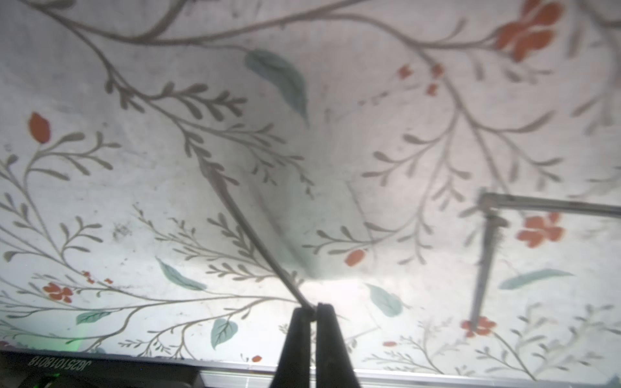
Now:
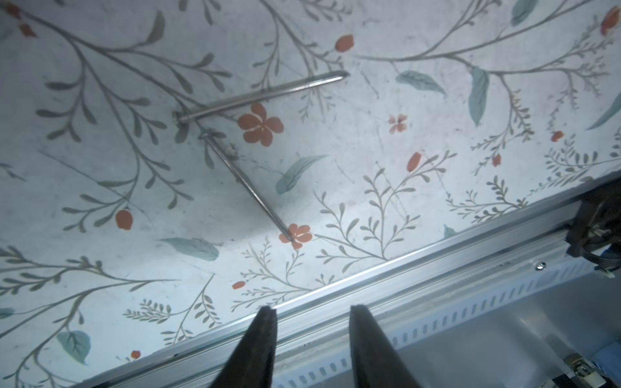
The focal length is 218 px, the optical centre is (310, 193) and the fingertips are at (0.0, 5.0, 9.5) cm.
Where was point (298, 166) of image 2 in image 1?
[538, 274]
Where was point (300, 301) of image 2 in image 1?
[421, 378]
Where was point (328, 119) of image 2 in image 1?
[606, 247]
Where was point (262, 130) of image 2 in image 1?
[538, 234]
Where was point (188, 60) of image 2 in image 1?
[537, 156]
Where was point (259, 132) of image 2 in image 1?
[535, 234]
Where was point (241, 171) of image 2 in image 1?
[489, 258]
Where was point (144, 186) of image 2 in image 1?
[397, 238]
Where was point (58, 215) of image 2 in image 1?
[309, 234]
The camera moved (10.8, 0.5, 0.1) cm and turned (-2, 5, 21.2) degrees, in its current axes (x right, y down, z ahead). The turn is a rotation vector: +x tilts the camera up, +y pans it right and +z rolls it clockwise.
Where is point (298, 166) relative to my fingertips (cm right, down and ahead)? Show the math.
Match in image 1: (538, 274)
Lens distortion: small
Corrected for the turn = (538, 274) rotated by (2, -5, -21.2) degrees = (511, 183)
Shift in x = 511 - 298 = 213 px
Pixels from centre = 511 - 310 = 201 px
Depth = (focal length × move right - pixels from centre × move ahead) / shift = (218 × 10.8 - 201 × 0.1) / 213 = (2354.4 - 20.1) / 213 = 2334.3 / 213 = 11.0 cm
Right of the camera = (x - centre x) × depth / focal length = (298 - 310) × 11.0 / 218 = -0.6 cm
Down from the camera = (y - centre y) × depth / focal length = (166 - 193) × 11.0 / 218 = -1.4 cm
From the fingertips = (right, down, depth) - fingertips = (-0.6, -1.4, 11.0) - (0.0, 5.0, 9.5) = (-0.6, -6.4, 1.5) cm
If I closed now, would that point be between the fingertips? no
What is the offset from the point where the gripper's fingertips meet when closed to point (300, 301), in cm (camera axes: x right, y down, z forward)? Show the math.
Match in image 1: (421, 378)
Lens distortion: small
Corrected for the turn = (421, 378) rotated by (2, -5, -21.2) degrees = (449, 312)
Shift in x = 449 - 300 = 149 px
Pixels from centre = 449 - 310 = 139 px
Depth = (focal length × move right - pixels from centre × move ahead) / shift = (218 × 10.8 - 139 × 0.1) / 149 = (2354.4 - 13.9) / 149 = 2340.5 / 149 = 15.7 cm
Right of the camera ≈ -0.7 cm
Down from the camera ≈ 7.3 cm
From the fingertips = (right, down, depth) - fingertips = (-0.7, 7.3, 15.7) - (0.0, 5.0, 9.5) = (-0.7, 2.3, 6.2) cm
If I closed now, would that point be between the fingertips? no
